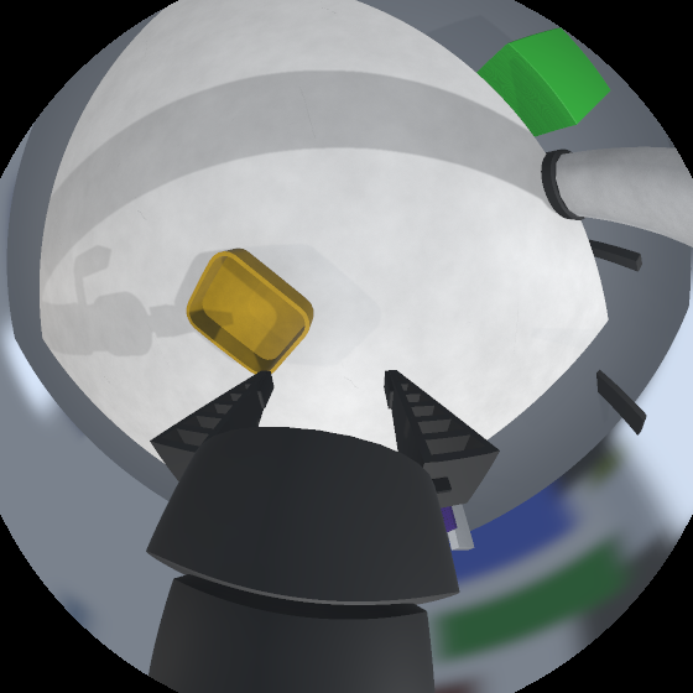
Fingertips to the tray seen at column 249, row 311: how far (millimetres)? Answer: Roughly 147 millimetres.
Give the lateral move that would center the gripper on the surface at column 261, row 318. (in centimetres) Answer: 8.0 centimetres left.
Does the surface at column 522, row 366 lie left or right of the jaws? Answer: Right.
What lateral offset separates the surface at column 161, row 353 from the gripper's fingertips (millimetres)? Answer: 250 millimetres left.
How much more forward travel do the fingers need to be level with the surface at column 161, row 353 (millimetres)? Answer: Roughly 118 millimetres.
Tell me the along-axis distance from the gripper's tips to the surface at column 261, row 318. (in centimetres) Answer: Roughly 11.4 centimetres.
